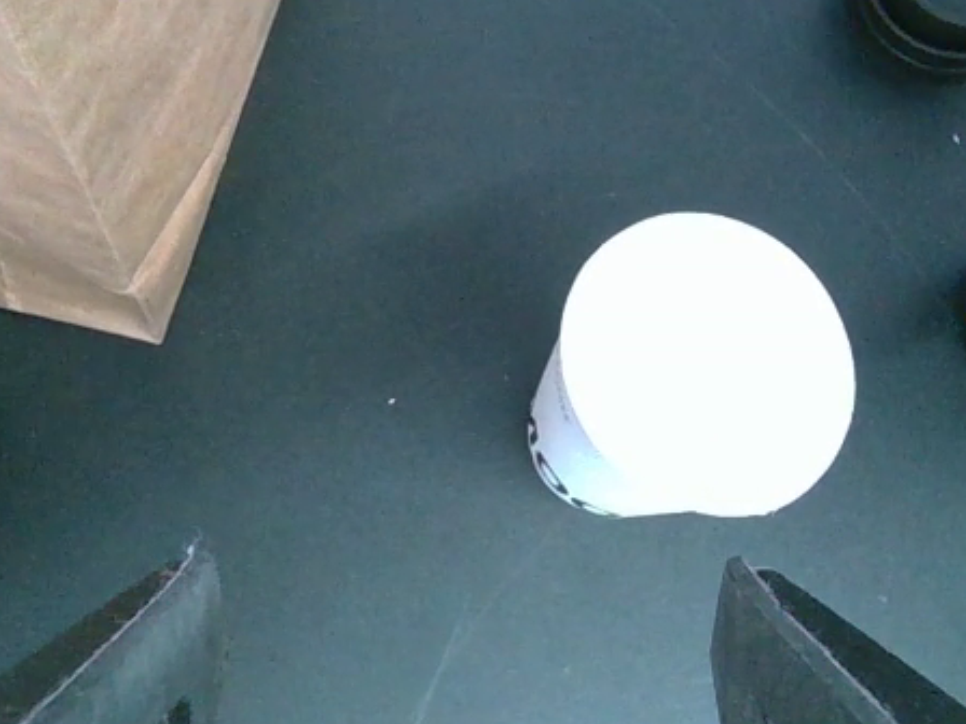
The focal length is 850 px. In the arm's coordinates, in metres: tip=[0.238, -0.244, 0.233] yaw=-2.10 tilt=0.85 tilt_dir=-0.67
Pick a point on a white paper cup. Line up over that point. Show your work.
White paper cup: at (695, 393)
Where the gripper would land: (369, 650)
Error right in the image ≈ 0.080 m
Error up in the image ≈ 0.065 m
Image right, in the arm's axes = (cos(yaw), sin(yaw)) = (cos(-2.10), sin(-2.10)) = (-0.505, -0.863)
Image up, in the arm's axes = (-sin(yaw), cos(yaw)) = (0.863, -0.505)
Move = error right · image right + error up · image up = 0.080 · (-0.505, -0.863) + 0.065 · (0.863, -0.505) = (0.016, -0.102) m
Goal = tip + move = (0.238, -0.244) + (0.016, -0.102) = (0.254, -0.346) m
Length of the move = √(0.016² + (-0.102)²) = 0.103 m
Already lined up (within 0.02 m)? 0.103 ≥ 0.02, so no
